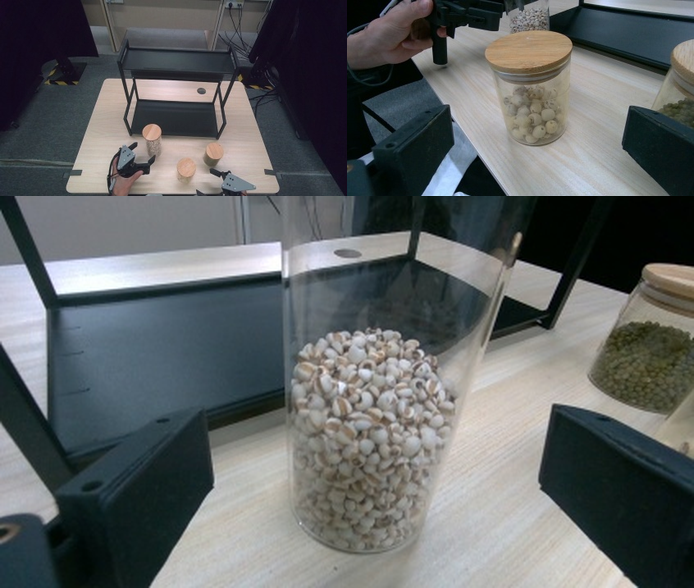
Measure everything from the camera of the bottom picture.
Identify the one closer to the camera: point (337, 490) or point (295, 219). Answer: Point (295, 219) is closer to the camera.
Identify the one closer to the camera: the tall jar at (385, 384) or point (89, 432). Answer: The tall jar at (385, 384) is closer to the camera.
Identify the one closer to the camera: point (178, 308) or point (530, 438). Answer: Point (530, 438) is closer to the camera.
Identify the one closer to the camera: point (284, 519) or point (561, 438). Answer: Point (561, 438) is closer to the camera.
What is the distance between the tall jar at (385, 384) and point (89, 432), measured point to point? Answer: I get 16.7 cm.
